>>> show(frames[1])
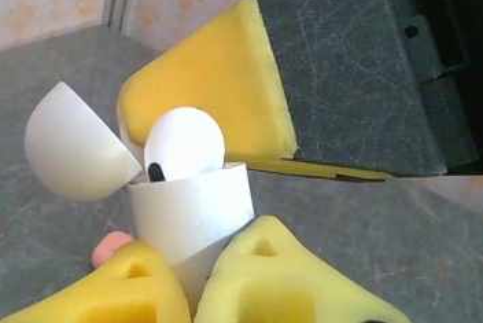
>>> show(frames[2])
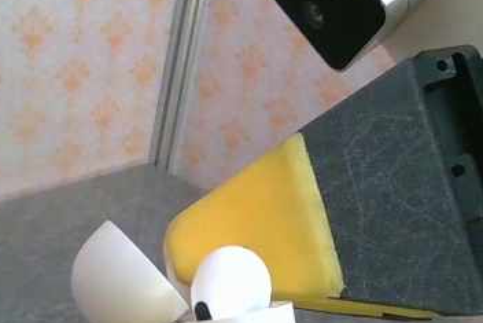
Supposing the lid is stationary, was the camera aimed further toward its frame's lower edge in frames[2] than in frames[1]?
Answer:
No
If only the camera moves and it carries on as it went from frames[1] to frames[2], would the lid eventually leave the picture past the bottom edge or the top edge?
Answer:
The bottom edge
